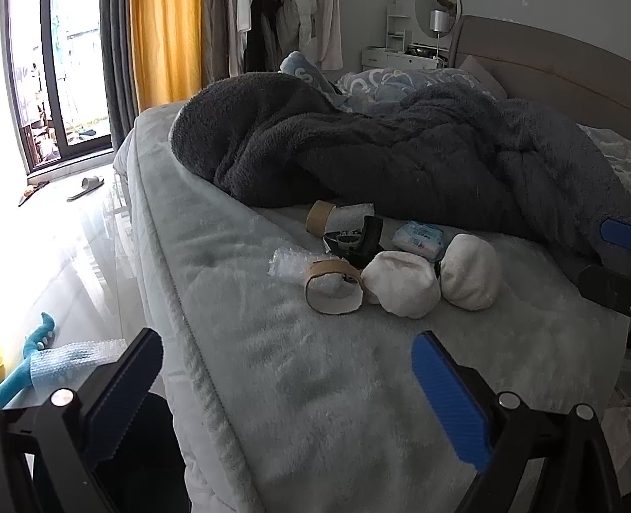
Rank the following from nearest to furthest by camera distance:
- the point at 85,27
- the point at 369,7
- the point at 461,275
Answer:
the point at 461,275 → the point at 85,27 → the point at 369,7

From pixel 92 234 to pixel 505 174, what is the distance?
4.599 ft

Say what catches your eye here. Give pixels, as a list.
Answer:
- dark bin (144, 469)

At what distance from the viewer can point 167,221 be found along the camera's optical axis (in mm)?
391

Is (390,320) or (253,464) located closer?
(253,464)

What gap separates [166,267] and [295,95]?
31.6 cm

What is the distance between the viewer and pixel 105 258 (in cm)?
97.6

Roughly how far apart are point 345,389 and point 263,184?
0.906 feet

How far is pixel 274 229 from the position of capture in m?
0.364

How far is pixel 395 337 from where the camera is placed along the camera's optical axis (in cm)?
24.6

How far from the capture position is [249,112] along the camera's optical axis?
0.400 m

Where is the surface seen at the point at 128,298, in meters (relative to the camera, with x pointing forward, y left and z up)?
(0.835, 0.565, -0.135)

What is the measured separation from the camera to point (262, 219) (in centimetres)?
37.6

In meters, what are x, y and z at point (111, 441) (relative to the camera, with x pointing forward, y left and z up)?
(0.058, 0.050, -0.048)

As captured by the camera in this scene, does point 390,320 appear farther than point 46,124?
No

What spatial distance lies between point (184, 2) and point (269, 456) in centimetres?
210.6

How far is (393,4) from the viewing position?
2.000 metres

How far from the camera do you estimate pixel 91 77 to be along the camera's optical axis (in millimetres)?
1500
